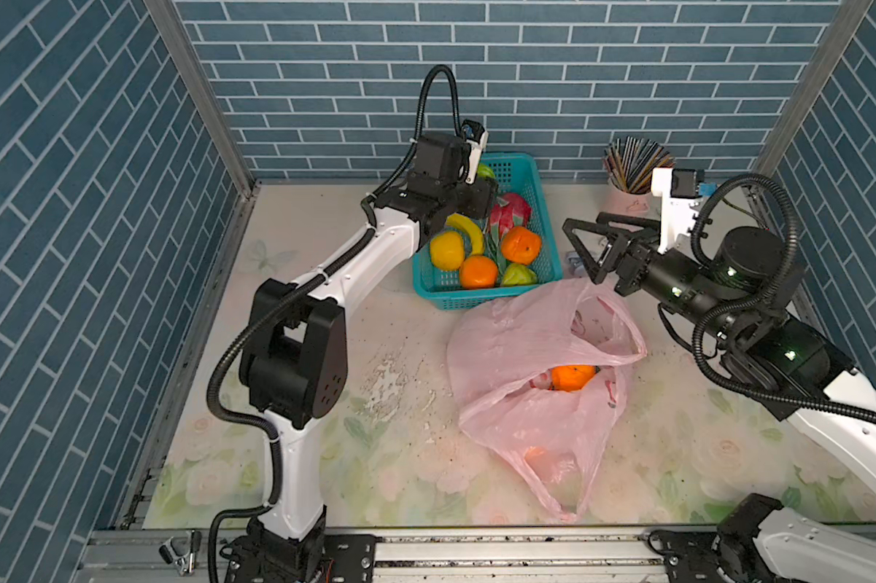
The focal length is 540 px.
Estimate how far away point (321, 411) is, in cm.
54.6
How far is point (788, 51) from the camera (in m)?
1.019
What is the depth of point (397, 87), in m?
1.069
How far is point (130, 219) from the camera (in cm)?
86.2
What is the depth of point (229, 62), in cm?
103.1
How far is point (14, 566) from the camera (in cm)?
64.6
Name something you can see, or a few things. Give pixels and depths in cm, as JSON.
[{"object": "orange tangerine fruit", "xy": [478, 272], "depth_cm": 103.6}, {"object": "aluminium base rail", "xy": [556, 578], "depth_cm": 74.7}]
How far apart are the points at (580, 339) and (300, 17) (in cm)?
74.0
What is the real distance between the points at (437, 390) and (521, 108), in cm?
58.6
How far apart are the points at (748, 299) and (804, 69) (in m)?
0.786
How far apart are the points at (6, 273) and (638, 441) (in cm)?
89.6
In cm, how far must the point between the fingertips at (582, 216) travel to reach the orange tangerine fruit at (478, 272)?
42.8
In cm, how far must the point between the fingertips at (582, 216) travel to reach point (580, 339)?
19.3
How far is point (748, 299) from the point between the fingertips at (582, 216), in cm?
21.0
